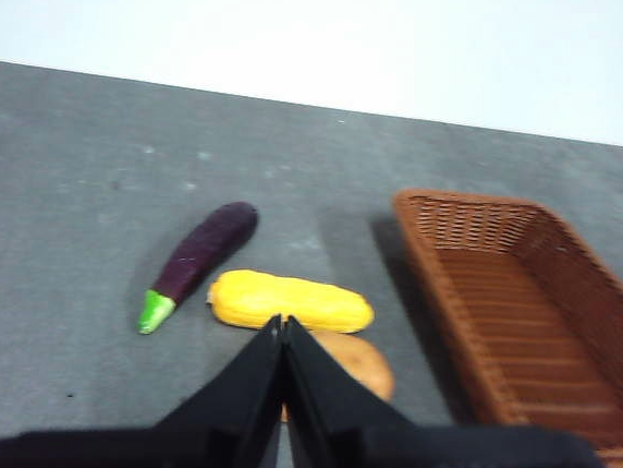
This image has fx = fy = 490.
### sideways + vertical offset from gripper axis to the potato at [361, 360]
Right: 5.2 centimeters and down: 12.3 centimeters.

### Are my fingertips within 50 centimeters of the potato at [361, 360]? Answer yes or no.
Yes.

